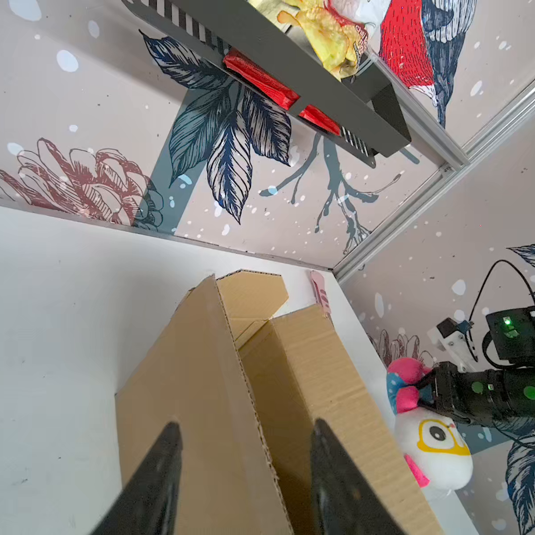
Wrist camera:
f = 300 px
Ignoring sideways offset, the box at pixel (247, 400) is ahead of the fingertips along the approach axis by 72 millimetres.
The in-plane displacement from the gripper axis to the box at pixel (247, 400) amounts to 4 millimetres to the right and 71 millimetres down.
